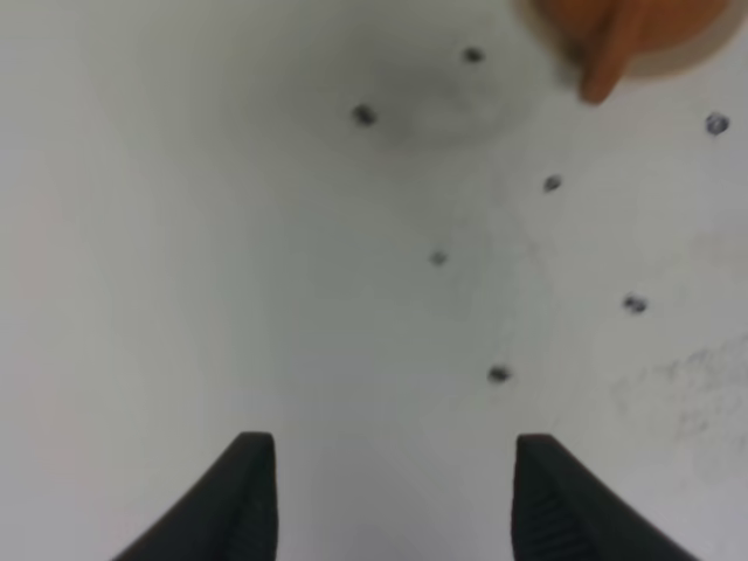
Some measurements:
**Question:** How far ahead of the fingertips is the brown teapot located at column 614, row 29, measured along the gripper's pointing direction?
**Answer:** 0.208 meters.

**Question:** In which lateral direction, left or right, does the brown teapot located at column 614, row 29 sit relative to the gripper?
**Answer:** Right.

